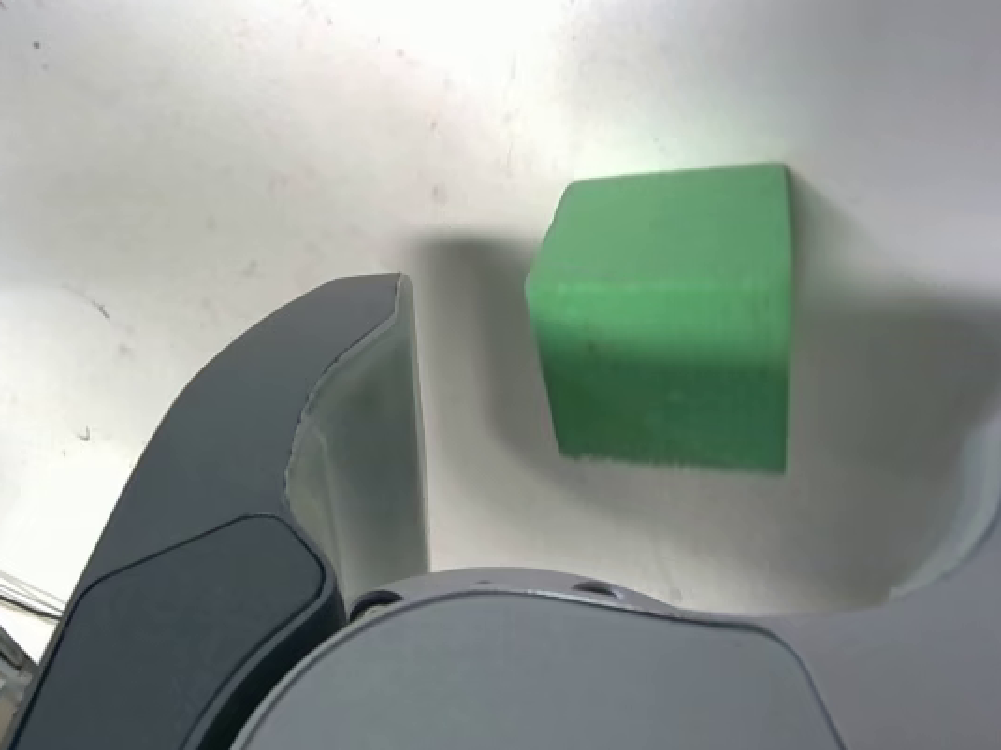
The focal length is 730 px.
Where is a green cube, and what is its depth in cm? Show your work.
Pixel: (668, 315)
Opposite edges: (529, 313), (793, 320)
Size in pixels = sqrt((793 - 529)**2 + (320 - 313)**2) = 264 px
Real size ~ 3.5 cm
Distance from the camera = focal length * real size / size in pixels = 730 * 3.5 / 264 = 9.7 cm
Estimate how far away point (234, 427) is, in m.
0.087
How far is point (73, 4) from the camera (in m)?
0.163
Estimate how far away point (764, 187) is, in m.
0.121
